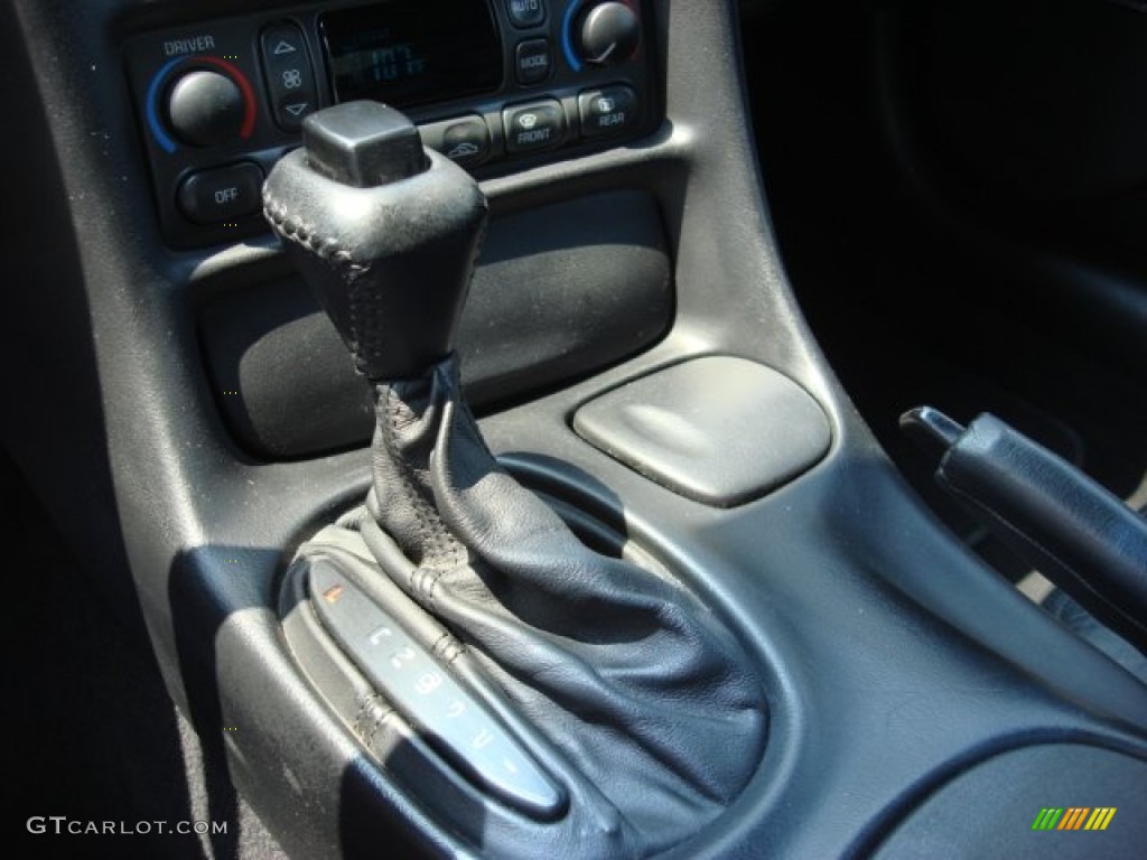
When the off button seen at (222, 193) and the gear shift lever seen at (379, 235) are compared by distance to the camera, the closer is the gear shift lever.
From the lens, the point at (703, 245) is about 90.6 cm away.
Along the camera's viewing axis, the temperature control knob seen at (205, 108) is 73.6 cm out.
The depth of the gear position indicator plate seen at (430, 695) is 68.4 cm.
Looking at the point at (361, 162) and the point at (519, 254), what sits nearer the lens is the point at (361, 162).
